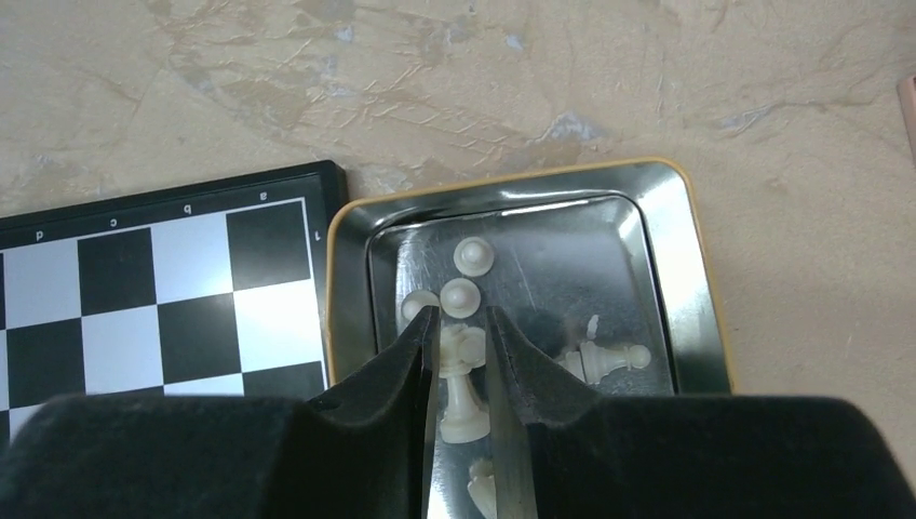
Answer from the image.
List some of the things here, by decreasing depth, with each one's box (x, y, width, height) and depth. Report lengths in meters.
1. white chess piece: [453, 237, 42, 40]; 0.188 m
2. white chess piece: [441, 278, 40, 41]; 0.187 m
3. metal tray: [327, 159, 403, 358]; 0.187 m
4. black and white chessboard: [0, 162, 346, 283]; 0.182 m
5. white chess piece: [557, 341, 94, 43]; 0.181 m
6. white chess piece: [458, 327, 28, 42]; 0.181 m
7. white chess piece: [440, 324, 50, 119]; 0.173 m
8. white chess piece: [468, 460, 29, 59]; 0.168 m

